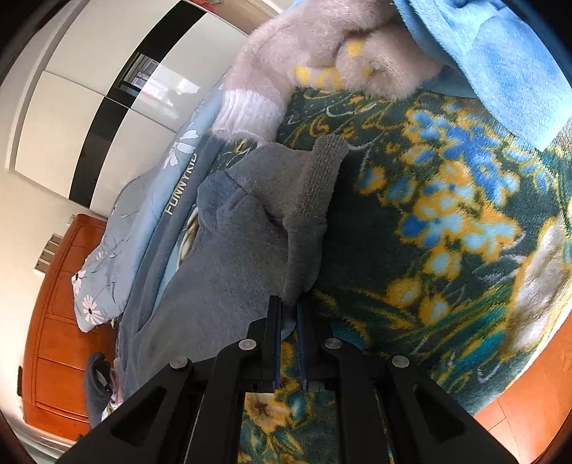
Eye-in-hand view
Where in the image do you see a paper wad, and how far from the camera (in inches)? Not in this picture
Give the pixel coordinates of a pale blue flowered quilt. <150, 200>
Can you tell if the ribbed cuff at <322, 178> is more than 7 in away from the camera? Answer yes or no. No
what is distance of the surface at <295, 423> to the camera Roughly 4 in
